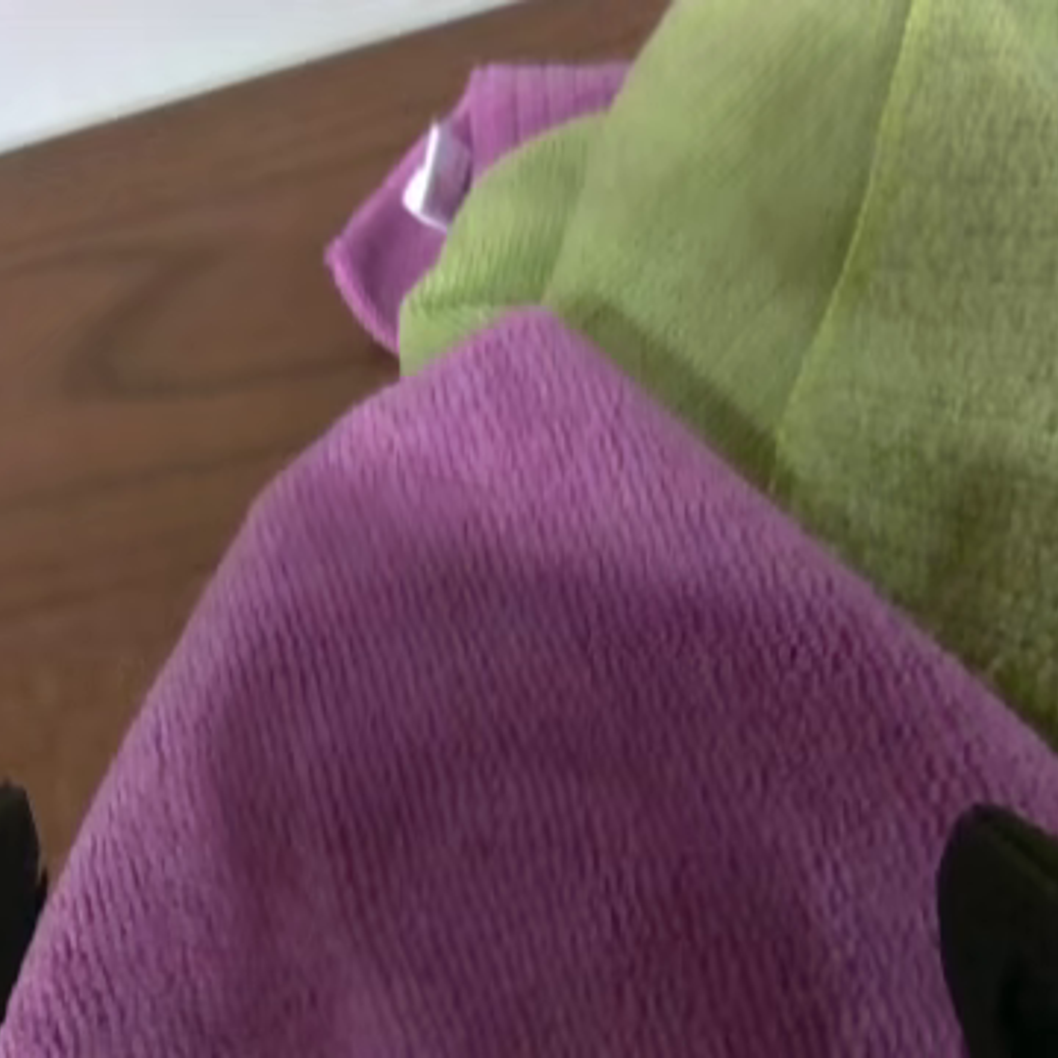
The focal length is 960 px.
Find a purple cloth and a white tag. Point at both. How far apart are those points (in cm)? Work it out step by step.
Purple cloth: at (524, 101), depth ≈ 23.4 cm
White tag: at (439, 186), depth ≈ 23.4 cm
Difference in the image plane ≈ 3.0 cm
Depth difference = 23.4 − 23.4 = 0.0 cm
Total distance = √(difference in the image plane² + depth difference²) = √(3.0² + 0.0²) = 3.0 cm
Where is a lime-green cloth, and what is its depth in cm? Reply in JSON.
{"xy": [985, 245], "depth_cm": 13.7}
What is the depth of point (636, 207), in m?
0.17
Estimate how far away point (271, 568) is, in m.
0.13
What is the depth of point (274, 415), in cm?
23.2
